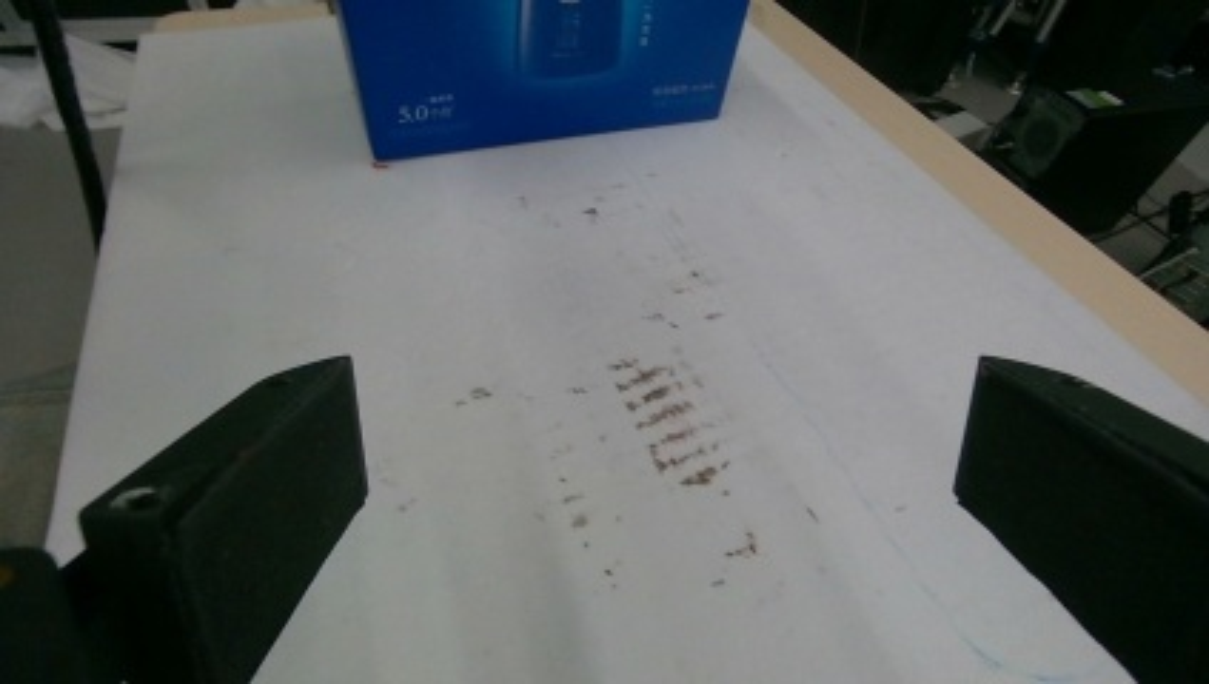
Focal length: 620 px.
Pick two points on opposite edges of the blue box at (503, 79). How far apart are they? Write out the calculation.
Physical size ~ 24.2 cm
Opposite edges: (357, 79), (725, 79)
Size in pixels = 725 - 357 = 368 px
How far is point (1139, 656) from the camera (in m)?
0.068
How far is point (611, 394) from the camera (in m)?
0.286
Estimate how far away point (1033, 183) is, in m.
1.344
